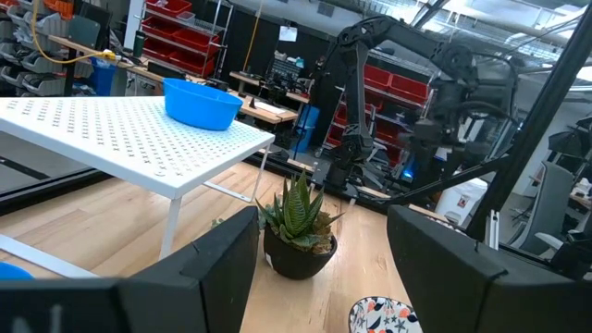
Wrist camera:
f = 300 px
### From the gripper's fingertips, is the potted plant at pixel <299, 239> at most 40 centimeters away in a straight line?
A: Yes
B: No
A

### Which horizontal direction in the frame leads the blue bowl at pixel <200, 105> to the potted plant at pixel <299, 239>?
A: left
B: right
B

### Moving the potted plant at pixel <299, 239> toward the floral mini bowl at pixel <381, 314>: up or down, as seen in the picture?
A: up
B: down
B

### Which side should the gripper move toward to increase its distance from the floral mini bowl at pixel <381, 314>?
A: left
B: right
A

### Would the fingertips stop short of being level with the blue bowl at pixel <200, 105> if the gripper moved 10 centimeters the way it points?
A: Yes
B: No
A

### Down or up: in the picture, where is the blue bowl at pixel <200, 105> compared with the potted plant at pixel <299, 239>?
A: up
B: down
A

